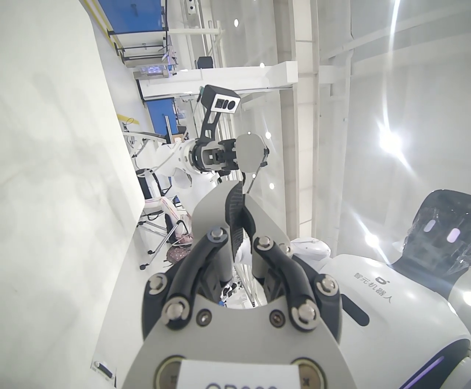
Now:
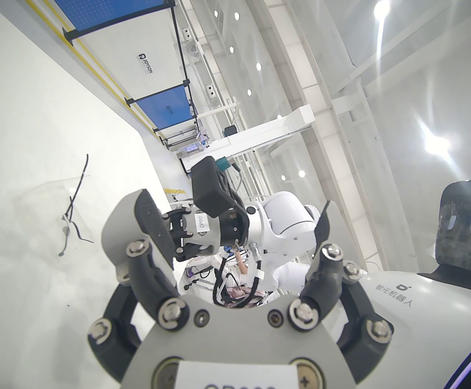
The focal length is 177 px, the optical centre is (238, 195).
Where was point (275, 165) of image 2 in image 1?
[244, 118]
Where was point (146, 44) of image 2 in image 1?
out of view
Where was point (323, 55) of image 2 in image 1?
[326, 11]
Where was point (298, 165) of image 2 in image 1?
[266, 126]
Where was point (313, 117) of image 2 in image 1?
[296, 78]
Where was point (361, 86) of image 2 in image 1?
[350, 61]
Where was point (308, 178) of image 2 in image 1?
[273, 141]
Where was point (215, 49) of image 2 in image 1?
out of view
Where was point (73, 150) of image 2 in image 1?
out of view
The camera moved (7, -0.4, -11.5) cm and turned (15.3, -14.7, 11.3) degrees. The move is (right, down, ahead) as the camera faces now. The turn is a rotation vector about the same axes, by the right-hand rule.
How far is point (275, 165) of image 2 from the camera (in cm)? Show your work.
Same point in image 1: (244, 118)
Lens distortion: small
With the camera's turn undone = (244, 118) rotated by (-15.3, 14.7, -11.3) degrees = (278, 164)
Disparity in x = 278 − 275 = 3 px, too small to triangulate
Depth ≈ 577.3 cm
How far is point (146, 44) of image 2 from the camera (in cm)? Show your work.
Same point in image 1: out of view, so can't triangulate
Depth ≈ 214.6 cm
